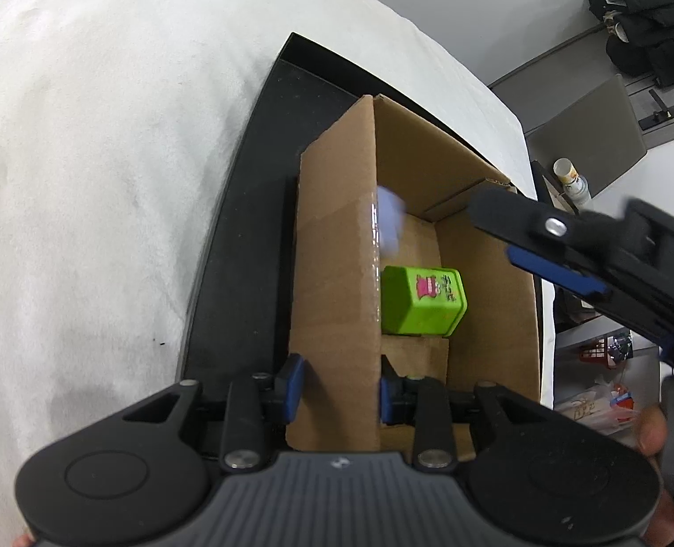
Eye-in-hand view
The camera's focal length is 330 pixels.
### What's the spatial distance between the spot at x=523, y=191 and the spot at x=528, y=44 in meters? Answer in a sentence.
distance from the spot at x=523, y=191 to the spot at x=528, y=44 is roughly 1.287 meters

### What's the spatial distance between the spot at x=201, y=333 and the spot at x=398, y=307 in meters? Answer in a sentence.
distance from the spot at x=201, y=333 to the spot at x=398, y=307 is roughly 0.125 meters

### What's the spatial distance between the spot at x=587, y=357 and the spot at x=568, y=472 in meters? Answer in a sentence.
distance from the spot at x=587, y=357 to the spot at x=568, y=472 is roughly 0.783 meters

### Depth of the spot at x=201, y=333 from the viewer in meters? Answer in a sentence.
The camera sees the spot at x=201, y=333 at a depth of 0.177 meters.

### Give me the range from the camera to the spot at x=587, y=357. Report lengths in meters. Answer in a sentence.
The spot at x=587, y=357 sits 0.590 meters from the camera.

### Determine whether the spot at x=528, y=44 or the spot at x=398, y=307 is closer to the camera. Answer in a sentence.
Measured from the camera, the closer of the spot at x=528, y=44 and the spot at x=398, y=307 is the spot at x=398, y=307.

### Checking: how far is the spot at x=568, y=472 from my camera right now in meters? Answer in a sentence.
The z-distance from the camera to the spot at x=568, y=472 is 0.044 meters.

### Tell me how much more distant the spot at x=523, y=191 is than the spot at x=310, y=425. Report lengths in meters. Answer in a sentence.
Compared with the spot at x=310, y=425, the spot at x=523, y=191 is farther from the lens by 0.391 meters.

